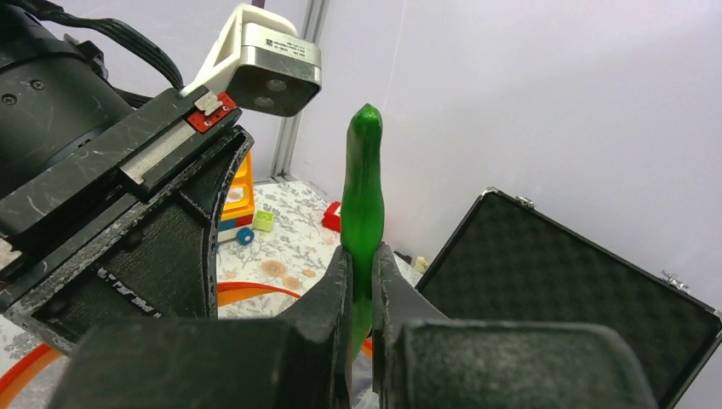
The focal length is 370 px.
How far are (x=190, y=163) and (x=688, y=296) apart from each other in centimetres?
50.9

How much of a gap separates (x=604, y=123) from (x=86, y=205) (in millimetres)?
551

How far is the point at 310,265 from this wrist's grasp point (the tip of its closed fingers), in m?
0.463

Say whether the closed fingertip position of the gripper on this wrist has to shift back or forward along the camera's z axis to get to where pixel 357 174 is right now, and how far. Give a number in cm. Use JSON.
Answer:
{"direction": "back", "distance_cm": 3.1}

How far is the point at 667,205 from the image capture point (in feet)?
1.471

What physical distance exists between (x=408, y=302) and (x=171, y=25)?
0.680 m

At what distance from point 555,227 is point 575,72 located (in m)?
0.212

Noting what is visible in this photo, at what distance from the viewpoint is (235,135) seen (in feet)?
0.493

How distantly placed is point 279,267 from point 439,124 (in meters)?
0.355

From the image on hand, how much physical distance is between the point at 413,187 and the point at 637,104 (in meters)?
0.352

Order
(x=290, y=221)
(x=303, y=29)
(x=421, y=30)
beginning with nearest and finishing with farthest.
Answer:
(x=421, y=30) < (x=290, y=221) < (x=303, y=29)

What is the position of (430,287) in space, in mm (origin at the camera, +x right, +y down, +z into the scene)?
(95, 113, 530)

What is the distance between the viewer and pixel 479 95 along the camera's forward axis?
578 mm

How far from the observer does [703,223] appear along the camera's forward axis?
1.409 feet

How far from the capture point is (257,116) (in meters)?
0.802

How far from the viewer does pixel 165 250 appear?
14.0cm

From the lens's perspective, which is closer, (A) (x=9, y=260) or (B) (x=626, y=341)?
(A) (x=9, y=260)

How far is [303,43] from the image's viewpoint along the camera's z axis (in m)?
0.182

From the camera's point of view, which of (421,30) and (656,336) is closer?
(656,336)

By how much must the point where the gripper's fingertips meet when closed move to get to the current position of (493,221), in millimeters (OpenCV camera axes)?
(179, 0, 359)

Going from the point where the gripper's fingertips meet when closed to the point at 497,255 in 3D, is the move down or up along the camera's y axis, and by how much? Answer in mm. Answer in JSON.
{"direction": "down", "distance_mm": 45}

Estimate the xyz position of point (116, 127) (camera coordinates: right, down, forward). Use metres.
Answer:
(-0.082, -0.027, 0.120)

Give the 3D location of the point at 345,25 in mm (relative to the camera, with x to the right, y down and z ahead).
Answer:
(-38, -363, 725)

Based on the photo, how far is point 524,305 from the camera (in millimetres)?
474

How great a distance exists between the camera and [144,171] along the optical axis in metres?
0.125

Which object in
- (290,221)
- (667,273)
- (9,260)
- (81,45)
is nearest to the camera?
(9,260)

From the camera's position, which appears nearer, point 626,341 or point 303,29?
point 626,341
